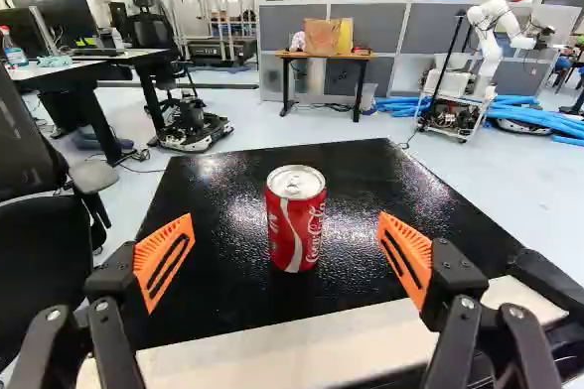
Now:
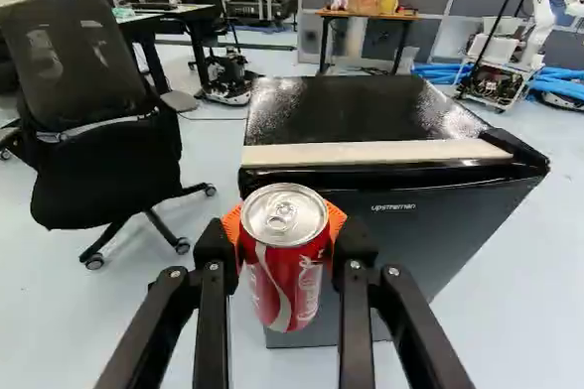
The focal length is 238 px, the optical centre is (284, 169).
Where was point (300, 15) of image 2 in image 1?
[260, 56]
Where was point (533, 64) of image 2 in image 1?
[487, 95]
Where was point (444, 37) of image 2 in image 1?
[399, 73]
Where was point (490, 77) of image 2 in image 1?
[448, 110]
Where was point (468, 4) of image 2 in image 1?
[418, 42]
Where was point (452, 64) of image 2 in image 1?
[410, 97]
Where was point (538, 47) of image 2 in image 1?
[489, 78]
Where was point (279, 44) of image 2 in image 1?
[242, 83]
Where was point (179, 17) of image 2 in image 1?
[126, 62]
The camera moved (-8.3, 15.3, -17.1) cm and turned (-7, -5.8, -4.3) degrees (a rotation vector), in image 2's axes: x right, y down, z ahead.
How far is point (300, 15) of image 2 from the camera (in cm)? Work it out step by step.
Match in image 1: (260, 56)
Lens distortion: small
Without the rotation = (260, 56) rotated by (7, 5.8, 4.3) degrees = (294, 18)
Disparity in x = 294 - 300 = -6 px, too small to triangulate
Depth by eye ≈ 305.3 cm
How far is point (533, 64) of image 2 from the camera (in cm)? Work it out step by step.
Match in image 1: (487, 95)
Lens distortion: too large to triangulate
Depth by eye ≈ 203.7 cm
